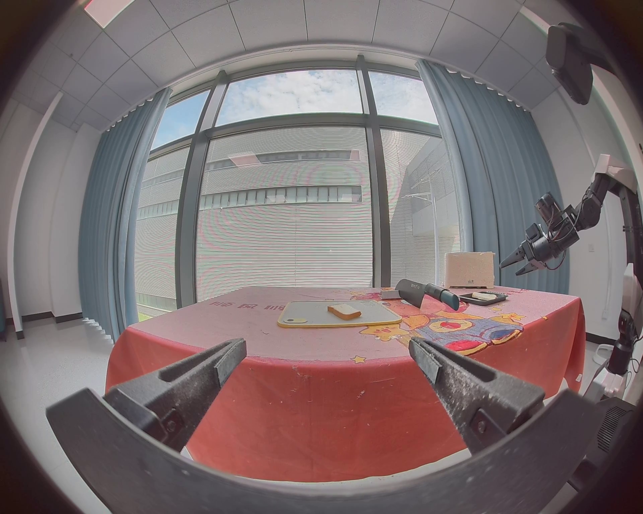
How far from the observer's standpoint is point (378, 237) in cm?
107.7

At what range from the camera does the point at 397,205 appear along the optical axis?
111.1 centimetres

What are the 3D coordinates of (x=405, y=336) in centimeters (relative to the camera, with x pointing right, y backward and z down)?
(13.6, -25.6, 12.9)

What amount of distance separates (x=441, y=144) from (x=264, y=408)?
177.9 centimetres

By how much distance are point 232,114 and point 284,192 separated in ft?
3.355

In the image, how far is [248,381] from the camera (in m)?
0.184

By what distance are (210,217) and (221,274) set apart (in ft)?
1.520

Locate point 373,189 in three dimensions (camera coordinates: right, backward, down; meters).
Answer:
(0.352, -1.119, -0.466)

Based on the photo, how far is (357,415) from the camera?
178 millimetres

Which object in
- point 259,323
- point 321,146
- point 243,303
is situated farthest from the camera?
point 321,146

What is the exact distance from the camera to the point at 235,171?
3.976ft

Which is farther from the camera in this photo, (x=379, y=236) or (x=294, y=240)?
(x=294, y=240)

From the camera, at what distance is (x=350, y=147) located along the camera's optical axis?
3.822 feet

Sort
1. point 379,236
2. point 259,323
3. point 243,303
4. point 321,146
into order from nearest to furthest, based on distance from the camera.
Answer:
point 259,323 → point 243,303 → point 379,236 → point 321,146

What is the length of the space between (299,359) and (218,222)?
1332 millimetres

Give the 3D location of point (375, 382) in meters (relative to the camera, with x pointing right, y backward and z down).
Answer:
(0.065, -0.181, 0.153)

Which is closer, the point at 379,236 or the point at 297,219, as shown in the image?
the point at 379,236

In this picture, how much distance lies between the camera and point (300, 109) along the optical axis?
3.845 ft

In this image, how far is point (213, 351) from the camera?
0.075 m

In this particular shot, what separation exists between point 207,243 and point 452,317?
1.508 meters

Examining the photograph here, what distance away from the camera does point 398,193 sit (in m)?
1.111

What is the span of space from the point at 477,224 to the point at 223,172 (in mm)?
1890

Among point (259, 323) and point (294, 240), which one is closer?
point (259, 323)
